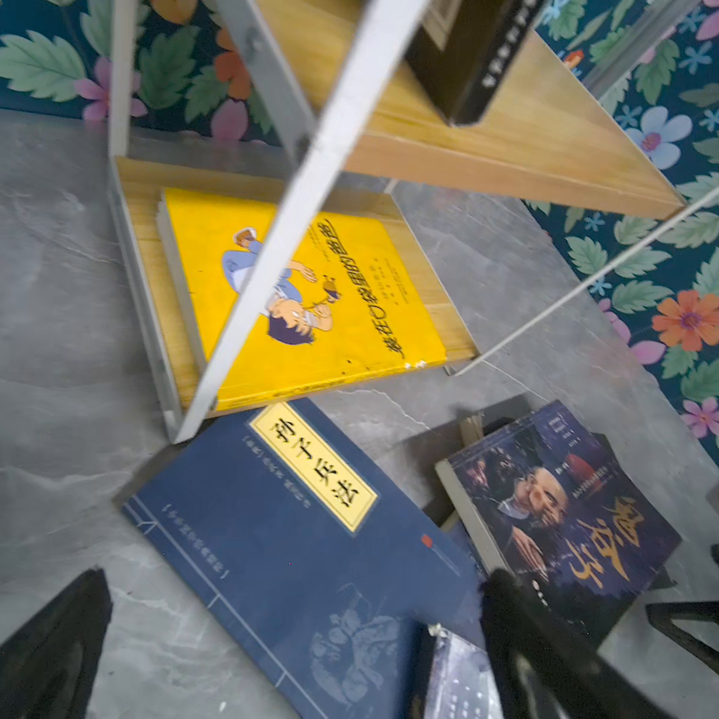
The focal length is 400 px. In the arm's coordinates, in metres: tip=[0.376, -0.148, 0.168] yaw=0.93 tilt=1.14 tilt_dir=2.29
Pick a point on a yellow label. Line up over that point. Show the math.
Yellow label: pixel (314, 465)
Going straight down, the gripper lands at: (179, 636)
Error right in the picture ≈ 0.068 m
Error up in the picture ≈ 0.089 m
Picture right, in the arm's axes = (cos(yaw), sin(yaw)) = (cos(0.93), sin(0.93)) = (0.598, 0.802)
Picture up, in the arm's axes = (-sin(yaw), cos(yaw)) = (-0.802, 0.598)
Move = error right * picture right + error up * picture up = 0.068 * (0.598, 0.802) + 0.089 * (-0.802, 0.598) = (-0.031, 0.108) m
Goal = tip + move = (0.376, -0.148) + (-0.031, 0.108) = (0.345, -0.040) m
Distance to move = sqrt((-0.031)^2 + 0.108^2) = 0.112 m
Lined up before moving (within 0.02 m)? 0.112 >= 0.02, so no
